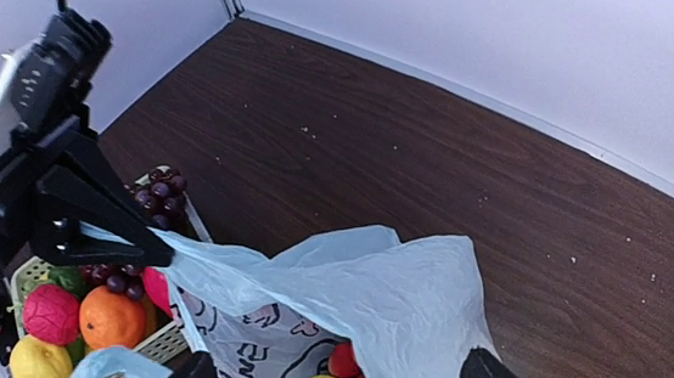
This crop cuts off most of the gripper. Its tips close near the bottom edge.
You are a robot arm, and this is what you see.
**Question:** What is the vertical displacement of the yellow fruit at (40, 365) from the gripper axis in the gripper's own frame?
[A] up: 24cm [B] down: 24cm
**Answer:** B

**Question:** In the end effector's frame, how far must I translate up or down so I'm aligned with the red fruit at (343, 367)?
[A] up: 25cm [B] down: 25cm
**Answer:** B

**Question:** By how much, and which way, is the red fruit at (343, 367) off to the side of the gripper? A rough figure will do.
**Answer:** right: 1cm

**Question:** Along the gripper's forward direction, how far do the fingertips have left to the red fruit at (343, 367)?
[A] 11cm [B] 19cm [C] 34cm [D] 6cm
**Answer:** B

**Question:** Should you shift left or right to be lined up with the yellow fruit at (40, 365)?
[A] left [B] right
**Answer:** A

